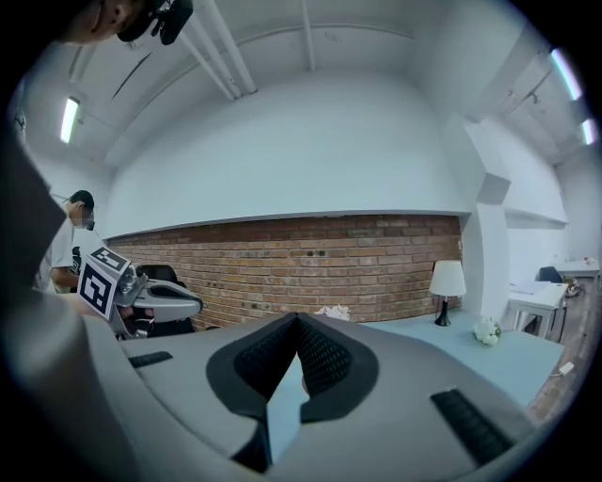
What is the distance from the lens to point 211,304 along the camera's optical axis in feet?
3.044

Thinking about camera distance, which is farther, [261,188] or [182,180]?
[182,180]

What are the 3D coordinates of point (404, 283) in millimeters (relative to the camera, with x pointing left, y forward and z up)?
(-647, 738, -270)

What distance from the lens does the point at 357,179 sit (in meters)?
0.719

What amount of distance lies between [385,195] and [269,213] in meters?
0.650

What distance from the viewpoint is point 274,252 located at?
894 mm

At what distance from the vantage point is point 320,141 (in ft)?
2.537

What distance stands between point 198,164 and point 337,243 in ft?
4.064

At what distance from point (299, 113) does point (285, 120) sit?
0.120m

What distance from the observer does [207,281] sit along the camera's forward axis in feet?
3.130

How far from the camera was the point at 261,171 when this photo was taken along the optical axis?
0.816m

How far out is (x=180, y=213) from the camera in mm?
913

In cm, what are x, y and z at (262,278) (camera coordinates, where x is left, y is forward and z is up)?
(24.1, 88.7, -24.8)

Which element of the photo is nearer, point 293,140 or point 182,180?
point 293,140

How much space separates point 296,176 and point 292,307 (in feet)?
2.589

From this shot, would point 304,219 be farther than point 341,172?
Yes

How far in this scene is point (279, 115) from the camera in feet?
2.775
